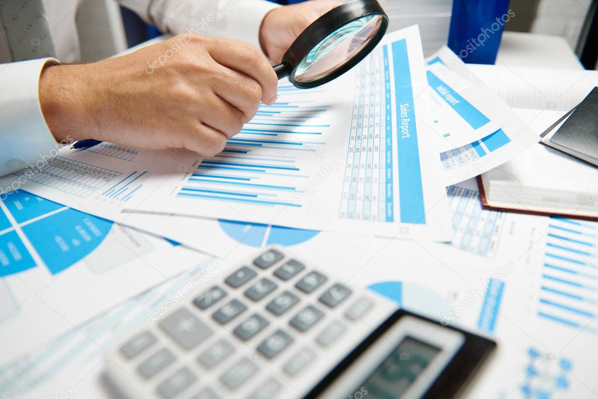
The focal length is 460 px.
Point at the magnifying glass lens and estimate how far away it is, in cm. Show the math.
Location: (337, 49)
Endpoints: (293, 79), (382, 16)
Apparent span = sqrt((382 - 293)**2 + (79 - 16)**2) = 109 px
Real span ~ 7.2 cm
Depth = focal length * real span / apparent span = 460 * 7.2 / 109 = 30.4 cm
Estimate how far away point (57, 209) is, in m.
0.248
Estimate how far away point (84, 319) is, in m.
0.190
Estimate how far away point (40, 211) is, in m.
0.248
